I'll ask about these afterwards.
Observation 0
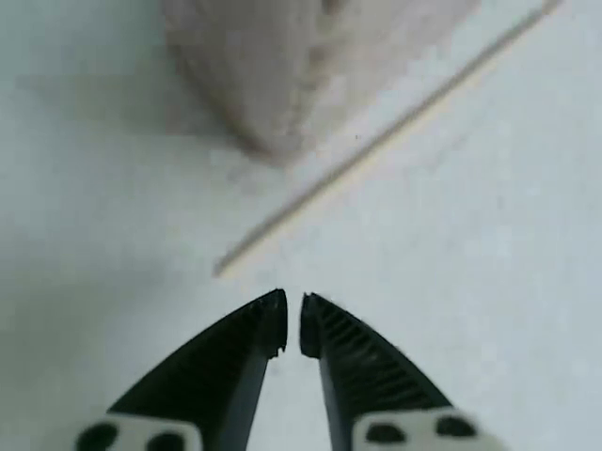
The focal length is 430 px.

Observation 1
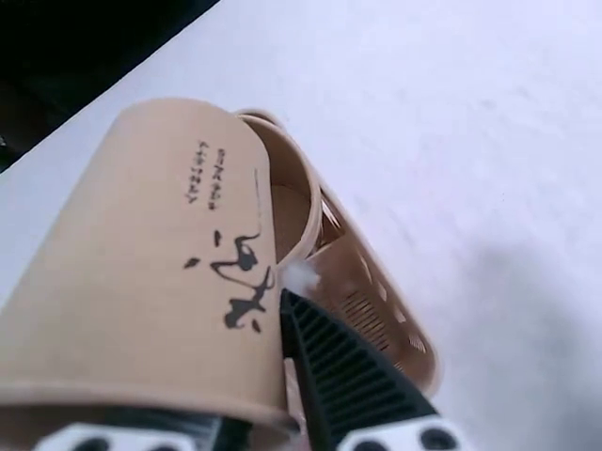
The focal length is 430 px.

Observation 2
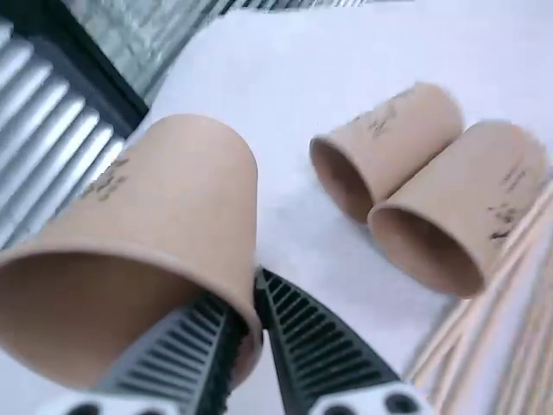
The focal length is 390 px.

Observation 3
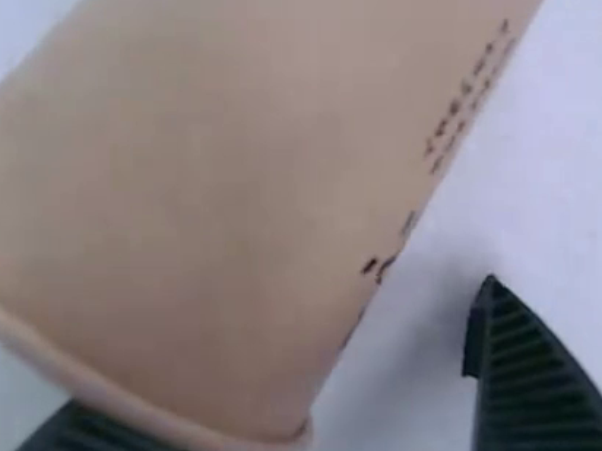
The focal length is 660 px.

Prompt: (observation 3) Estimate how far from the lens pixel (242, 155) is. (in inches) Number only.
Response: 3.6

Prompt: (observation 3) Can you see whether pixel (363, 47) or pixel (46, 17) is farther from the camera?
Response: pixel (46, 17)

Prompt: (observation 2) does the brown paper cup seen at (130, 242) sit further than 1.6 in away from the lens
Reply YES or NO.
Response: YES

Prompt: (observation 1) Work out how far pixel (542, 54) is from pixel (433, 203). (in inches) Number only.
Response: 5.3

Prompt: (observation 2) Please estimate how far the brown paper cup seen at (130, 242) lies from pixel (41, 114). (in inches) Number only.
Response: 12.6

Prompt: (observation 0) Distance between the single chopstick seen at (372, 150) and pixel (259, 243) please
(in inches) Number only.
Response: 2.5

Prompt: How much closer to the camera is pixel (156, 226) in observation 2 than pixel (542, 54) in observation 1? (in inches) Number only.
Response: 8.2

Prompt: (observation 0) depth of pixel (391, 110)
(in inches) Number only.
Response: 7.4

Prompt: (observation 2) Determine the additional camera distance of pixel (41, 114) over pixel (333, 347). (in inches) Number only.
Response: 10.1

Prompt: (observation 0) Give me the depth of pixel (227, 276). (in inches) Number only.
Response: 7.4

